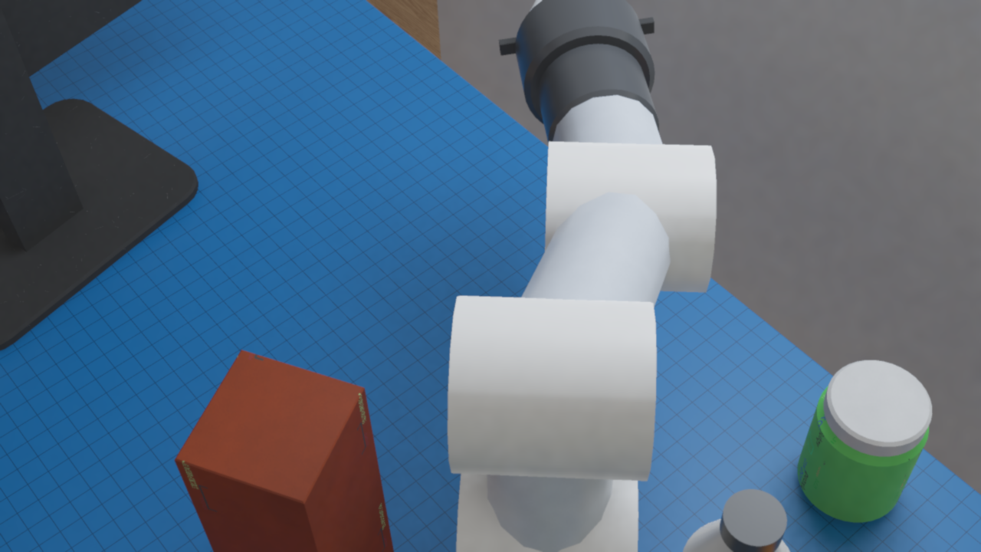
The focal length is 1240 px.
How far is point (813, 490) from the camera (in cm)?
78.4
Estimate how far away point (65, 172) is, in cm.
92.7
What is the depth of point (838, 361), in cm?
144.6
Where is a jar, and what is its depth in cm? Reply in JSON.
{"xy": [864, 441], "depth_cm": 72.0}
